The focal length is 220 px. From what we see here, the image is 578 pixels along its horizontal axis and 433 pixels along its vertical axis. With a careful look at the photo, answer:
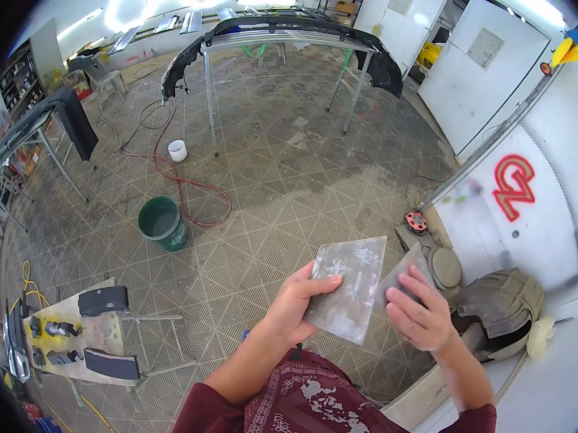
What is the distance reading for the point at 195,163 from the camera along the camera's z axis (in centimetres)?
186.6

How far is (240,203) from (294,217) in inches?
17.14

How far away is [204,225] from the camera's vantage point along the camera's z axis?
1.597 m

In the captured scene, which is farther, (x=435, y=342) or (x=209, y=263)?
(x=209, y=263)

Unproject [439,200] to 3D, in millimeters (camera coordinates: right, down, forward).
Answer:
(1284, -150, 1578)

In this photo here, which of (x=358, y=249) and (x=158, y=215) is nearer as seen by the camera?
(x=358, y=249)

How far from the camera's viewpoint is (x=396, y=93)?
1.672 metres

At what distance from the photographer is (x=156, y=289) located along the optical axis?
53.60 inches

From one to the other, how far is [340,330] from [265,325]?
0.097 metres

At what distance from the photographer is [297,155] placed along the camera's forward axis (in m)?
2.001

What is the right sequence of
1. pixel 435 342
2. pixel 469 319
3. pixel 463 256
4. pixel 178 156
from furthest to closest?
1. pixel 178 156
2. pixel 463 256
3. pixel 469 319
4. pixel 435 342

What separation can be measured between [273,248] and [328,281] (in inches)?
52.17

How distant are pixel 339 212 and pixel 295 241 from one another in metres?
0.459

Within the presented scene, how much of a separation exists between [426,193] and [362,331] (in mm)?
2284

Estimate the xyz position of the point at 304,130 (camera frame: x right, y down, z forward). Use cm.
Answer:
(15.1, -89.8, 218.6)

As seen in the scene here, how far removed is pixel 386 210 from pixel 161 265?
75.66 inches

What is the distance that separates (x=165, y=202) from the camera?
129.6cm

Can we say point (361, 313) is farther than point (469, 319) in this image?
No

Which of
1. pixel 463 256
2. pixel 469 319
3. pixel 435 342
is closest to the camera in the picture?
pixel 435 342

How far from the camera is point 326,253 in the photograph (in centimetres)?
31.4

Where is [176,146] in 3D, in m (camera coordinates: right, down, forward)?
(-1.012, -0.630, 1.733)

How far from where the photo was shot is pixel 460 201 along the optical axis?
1345 millimetres

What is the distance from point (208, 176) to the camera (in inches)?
71.56
